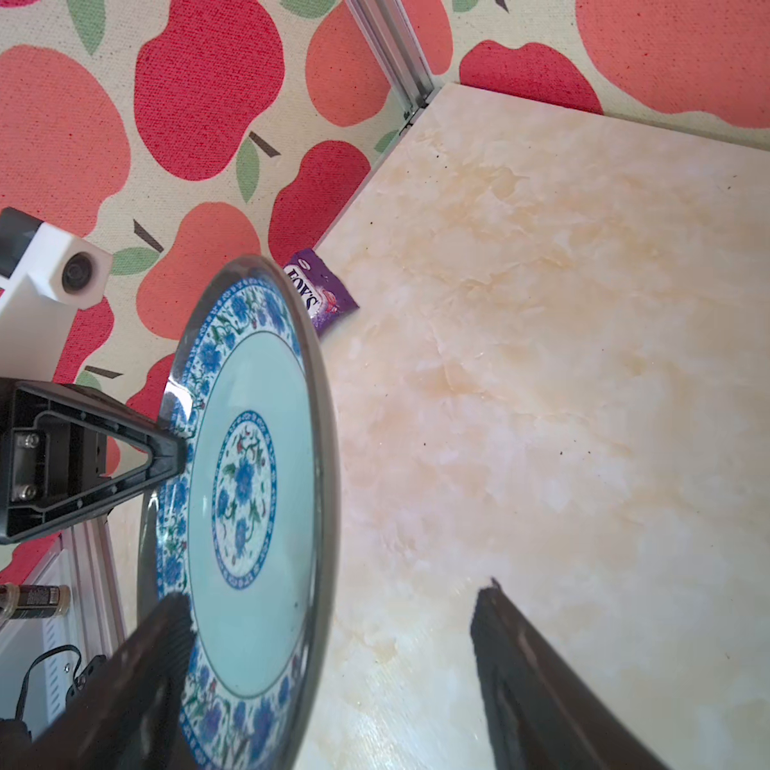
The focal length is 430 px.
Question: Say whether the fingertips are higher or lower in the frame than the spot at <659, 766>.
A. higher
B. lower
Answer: A

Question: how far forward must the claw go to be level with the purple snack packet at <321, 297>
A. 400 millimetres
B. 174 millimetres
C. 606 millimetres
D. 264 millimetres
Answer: A

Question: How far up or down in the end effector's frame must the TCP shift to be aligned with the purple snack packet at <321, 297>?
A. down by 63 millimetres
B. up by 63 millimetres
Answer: A

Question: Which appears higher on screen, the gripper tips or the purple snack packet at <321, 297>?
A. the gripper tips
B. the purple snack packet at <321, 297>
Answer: B

